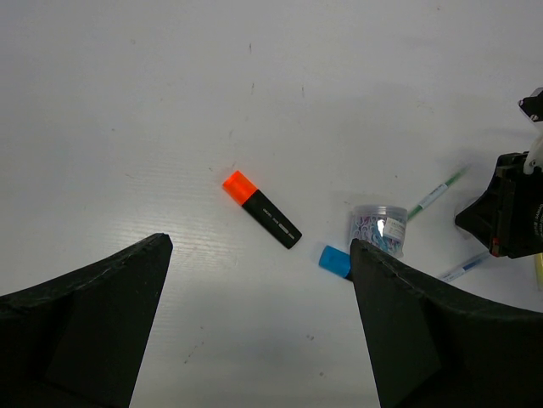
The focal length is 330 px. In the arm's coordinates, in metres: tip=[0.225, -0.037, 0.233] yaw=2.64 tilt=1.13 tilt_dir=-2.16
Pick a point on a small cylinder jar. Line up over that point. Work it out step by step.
Small cylinder jar: at (377, 228)
Spot straight below the gripper: (229, 269)
Error right in the image ≈ 0.151 m
Error up in the image ≈ 0.043 m
Image right, in the arm's axes = (cos(yaw), sin(yaw)) = (cos(2.64), sin(2.64)) = (-0.877, 0.481)
Image up, in the arm's axes = (-sin(yaw), cos(yaw)) = (-0.481, -0.877)
Move = error right × image right + error up × image up = 0.151 × (-0.877, 0.481) + 0.043 × (-0.481, -0.877) = (-0.153, 0.035) m
Target = tip + move = (0.225, -0.037) + (-0.153, 0.035) = (0.072, -0.002) m
Length of the move = √((-0.153)² + 0.035²) = 0.157 m
Lined up before moving (within 0.02 m)? 0.157 ≥ 0.02, so no
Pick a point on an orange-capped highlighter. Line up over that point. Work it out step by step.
Orange-capped highlighter: at (260, 209)
Spot straight below the gripper: (229, 269)
Error right in the image ≈ 0.031 m
Error up in the image ≈ 0.065 m
Image right, in the arm's axes = (cos(yaw), sin(yaw)) = (cos(2.64), sin(2.64)) = (-0.877, 0.481)
Image up, in the arm's axes = (-sin(yaw), cos(yaw)) = (-0.481, -0.877)
Move = error right × image right + error up × image up = 0.031 × (-0.877, 0.481) + 0.065 × (-0.481, -0.877) = (-0.058, -0.042) m
Target = tip + move = (0.225, -0.037) + (-0.058, -0.042) = (0.167, -0.079) m
Length of the move = √((-0.058)² + (-0.042)²) = 0.072 m
Lined up before moving (within 0.02 m)? 0.072 ≥ 0.02, so no
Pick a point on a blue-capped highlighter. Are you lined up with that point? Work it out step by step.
Blue-capped highlighter: at (334, 260)
Spot straight below the gripper: (229, 269)
Error right in the image ≈ 0.115 m
Error up in the image ≈ 0.012 m
Image right, in the arm's axes = (cos(yaw), sin(yaw)) = (cos(2.64), sin(2.64)) = (-0.877, 0.481)
Image up, in the arm's axes = (-sin(yaw), cos(yaw)) = (-0.481, -0.877)
Move = error right × image right + error up × image up = 0.115 × (-0.877, 0.481) + 0.012 × (-0.481, -0.877) = (-0.107, 0.045) m
Target = tip + move = (0.225, -0.037) + (-0.107, 0.045) = (0.118, 0.008) m
Length of the move = √((-0.107)² + 0.045²) = 0.116 m
Lined up (within 0.02 m)? 0.116 ≥ 0.02, so no
